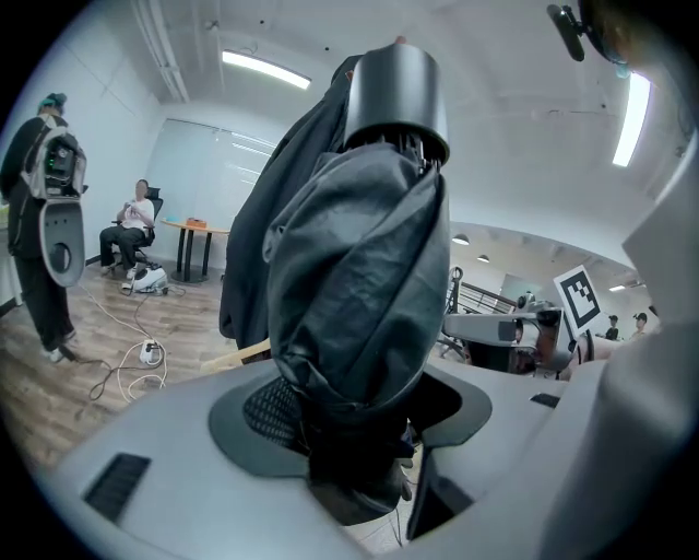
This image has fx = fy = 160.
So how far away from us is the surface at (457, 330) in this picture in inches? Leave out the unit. 5.6
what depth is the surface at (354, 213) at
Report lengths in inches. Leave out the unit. 2.6
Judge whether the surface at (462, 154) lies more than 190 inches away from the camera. no
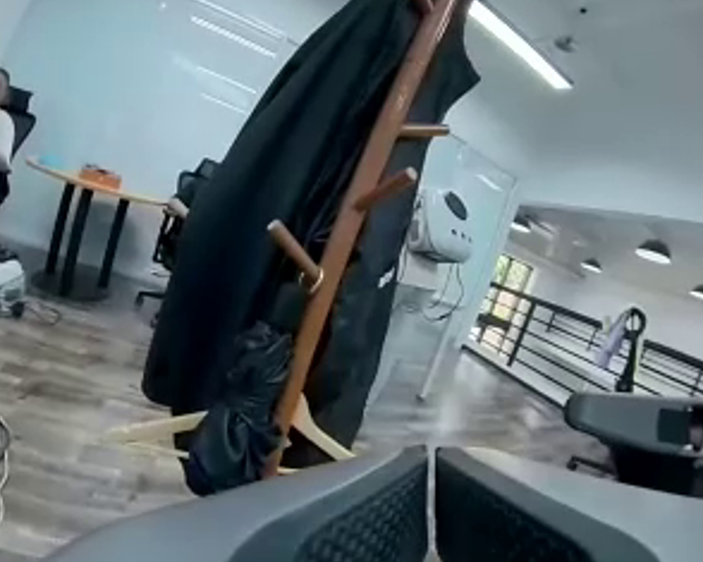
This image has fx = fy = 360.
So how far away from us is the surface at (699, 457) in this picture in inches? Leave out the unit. 5.3
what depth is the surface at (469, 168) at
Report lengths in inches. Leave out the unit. 160.8
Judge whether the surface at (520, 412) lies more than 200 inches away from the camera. no
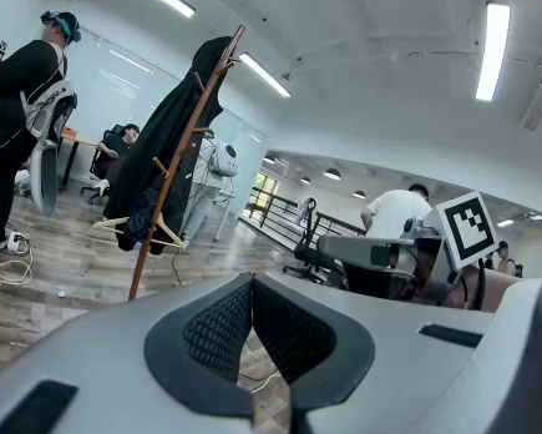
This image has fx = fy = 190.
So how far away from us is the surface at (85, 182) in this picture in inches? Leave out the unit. 92.5
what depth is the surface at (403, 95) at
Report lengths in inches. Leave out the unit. 106.8
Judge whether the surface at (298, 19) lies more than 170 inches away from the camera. no
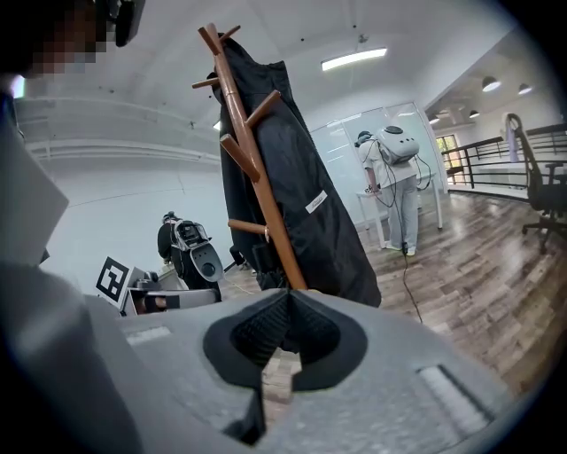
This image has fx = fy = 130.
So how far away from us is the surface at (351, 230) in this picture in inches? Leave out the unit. 10.4
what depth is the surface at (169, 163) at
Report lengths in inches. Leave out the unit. 92.3
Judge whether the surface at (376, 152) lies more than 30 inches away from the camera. yes
